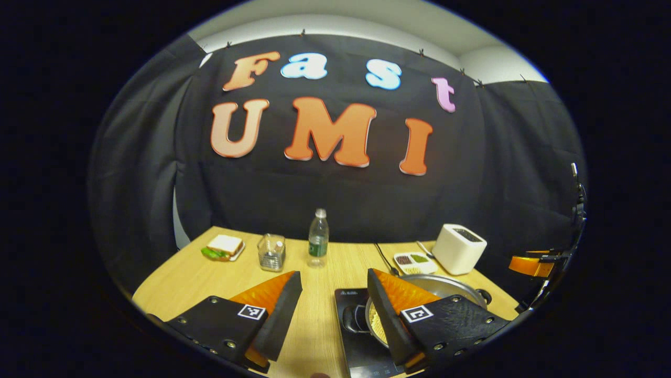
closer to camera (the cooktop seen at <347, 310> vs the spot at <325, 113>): cooktop seen at <347, 310>
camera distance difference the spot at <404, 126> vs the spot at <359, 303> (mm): 368
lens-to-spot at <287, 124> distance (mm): 659
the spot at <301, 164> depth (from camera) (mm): 712
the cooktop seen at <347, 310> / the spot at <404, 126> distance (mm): 786
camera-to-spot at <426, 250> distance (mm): 641
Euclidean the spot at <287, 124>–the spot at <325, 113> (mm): 176
